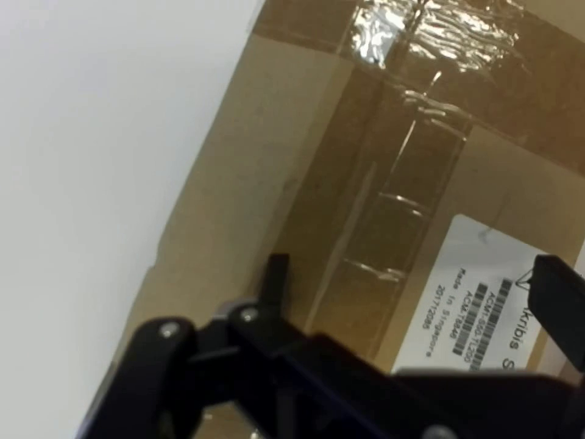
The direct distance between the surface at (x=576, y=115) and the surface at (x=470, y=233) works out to 6.4 centimetres.
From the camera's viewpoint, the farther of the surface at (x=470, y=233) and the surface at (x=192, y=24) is the surface at (x=192, y=24).
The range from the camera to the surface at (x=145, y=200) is 25.7 centimetres.
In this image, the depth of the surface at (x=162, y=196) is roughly 25.5 centimetres.
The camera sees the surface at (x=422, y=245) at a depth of 16.4 centimetres.
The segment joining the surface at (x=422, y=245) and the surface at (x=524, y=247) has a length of 4.3 centimetres.
